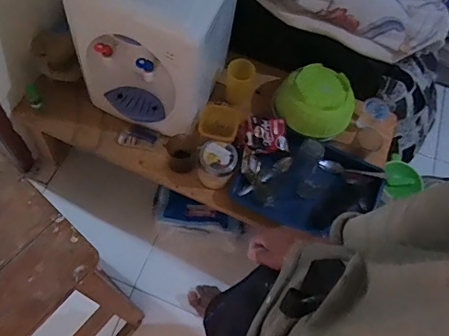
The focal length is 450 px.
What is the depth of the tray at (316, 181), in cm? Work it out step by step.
Edges: (229, 192), (383, 171)
Actual span ≈ 39.1 cm
Apparent span = sqrt((383 - 229)^2 + (192 - 171)^2) = 155 px
Depth = focal length * actual span / apparent span = 450 * 39.1 / 155 = 113.5 cm
